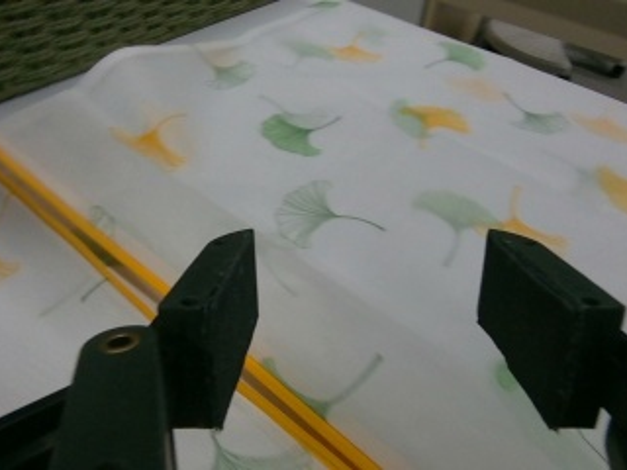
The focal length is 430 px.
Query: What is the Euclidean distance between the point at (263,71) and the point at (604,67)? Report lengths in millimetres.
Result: 1923 millimetres
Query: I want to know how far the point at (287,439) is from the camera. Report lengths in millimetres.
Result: 163 millimetres
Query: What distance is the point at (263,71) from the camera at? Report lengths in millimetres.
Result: 359 millimetres
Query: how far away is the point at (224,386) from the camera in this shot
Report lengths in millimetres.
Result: 75 millimetres
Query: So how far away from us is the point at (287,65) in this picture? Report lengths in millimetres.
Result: 369 millimetres
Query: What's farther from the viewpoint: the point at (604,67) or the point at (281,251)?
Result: The point at (604,67)
